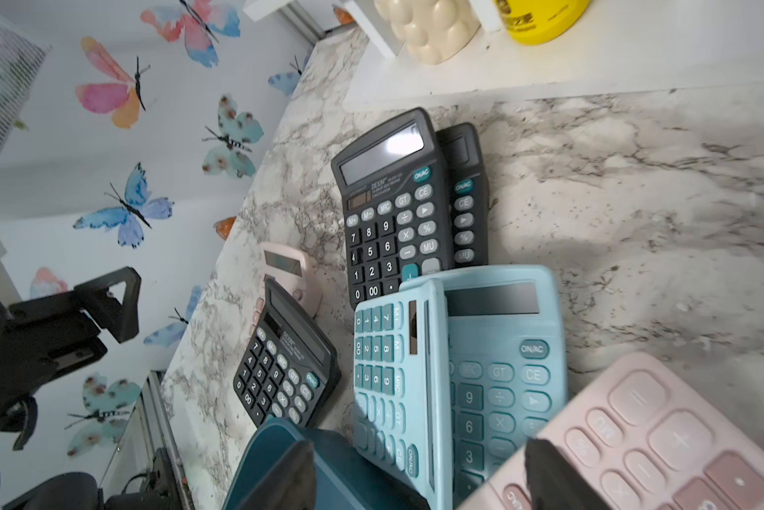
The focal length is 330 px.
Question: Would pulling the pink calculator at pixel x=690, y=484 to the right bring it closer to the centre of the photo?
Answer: no

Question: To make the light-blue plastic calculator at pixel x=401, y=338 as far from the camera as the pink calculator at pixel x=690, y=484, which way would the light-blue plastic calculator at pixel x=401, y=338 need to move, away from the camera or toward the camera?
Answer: toward the camera

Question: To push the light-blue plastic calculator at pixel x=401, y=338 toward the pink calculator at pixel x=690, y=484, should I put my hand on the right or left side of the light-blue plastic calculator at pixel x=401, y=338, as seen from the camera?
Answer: left

